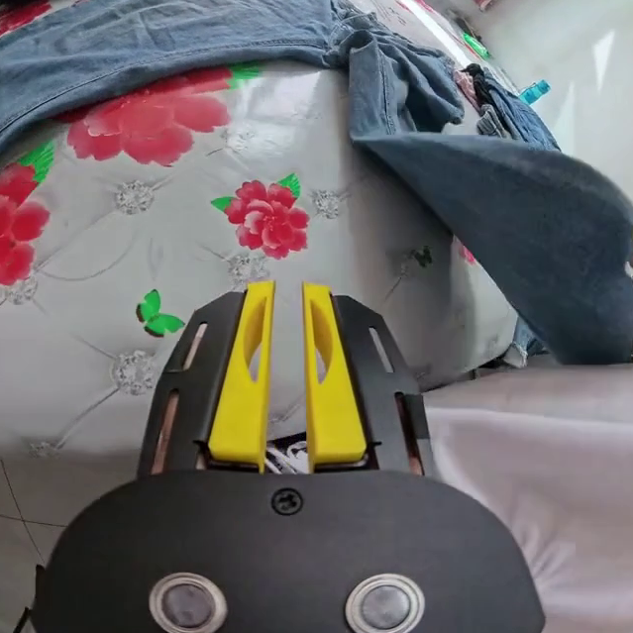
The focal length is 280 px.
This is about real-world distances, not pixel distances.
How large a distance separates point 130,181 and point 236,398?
0.244 metres

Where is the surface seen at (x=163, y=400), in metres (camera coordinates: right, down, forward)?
(-0.043, 0.025, 0.070)

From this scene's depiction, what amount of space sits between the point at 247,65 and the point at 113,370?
1.322 ft

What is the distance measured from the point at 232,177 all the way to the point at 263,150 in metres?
0.056

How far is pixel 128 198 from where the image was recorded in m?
0.200

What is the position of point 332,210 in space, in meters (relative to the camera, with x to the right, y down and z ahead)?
(0.020, -0.121, 0.305)

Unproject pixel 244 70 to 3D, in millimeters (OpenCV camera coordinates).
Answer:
(-91, -325, 270)

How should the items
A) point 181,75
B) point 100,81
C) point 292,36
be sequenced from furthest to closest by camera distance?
point 292,36
point 181,75
point 100,81

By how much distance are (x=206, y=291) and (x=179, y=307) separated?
0.027 m

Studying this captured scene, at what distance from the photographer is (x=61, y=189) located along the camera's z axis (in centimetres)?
16.7

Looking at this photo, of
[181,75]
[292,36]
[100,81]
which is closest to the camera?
[100,81]

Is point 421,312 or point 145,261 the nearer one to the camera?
point 145,261

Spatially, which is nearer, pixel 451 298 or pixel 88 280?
pixel 88 280

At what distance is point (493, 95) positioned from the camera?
617 mm

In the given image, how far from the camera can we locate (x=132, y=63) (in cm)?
18.6

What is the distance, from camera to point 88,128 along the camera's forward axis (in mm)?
177

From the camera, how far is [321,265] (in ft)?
0.943

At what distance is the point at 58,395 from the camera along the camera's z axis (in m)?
0.157

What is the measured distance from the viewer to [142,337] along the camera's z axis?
195mm

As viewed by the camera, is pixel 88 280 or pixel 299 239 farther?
pixel 299 239

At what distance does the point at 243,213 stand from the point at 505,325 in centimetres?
52.5

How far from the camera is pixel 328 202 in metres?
0.304

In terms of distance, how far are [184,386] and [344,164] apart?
0.339 metres
